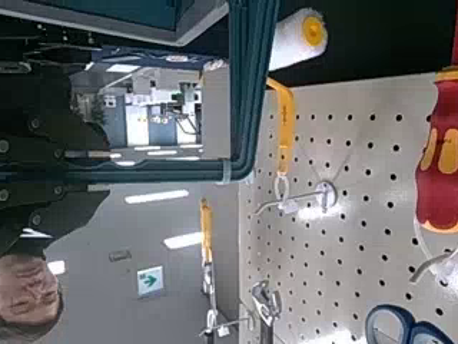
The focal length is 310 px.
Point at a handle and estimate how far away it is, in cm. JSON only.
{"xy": [448, 175], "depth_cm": 18.1}
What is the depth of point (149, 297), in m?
3.166
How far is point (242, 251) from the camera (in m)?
0.593
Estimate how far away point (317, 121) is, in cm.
39.7
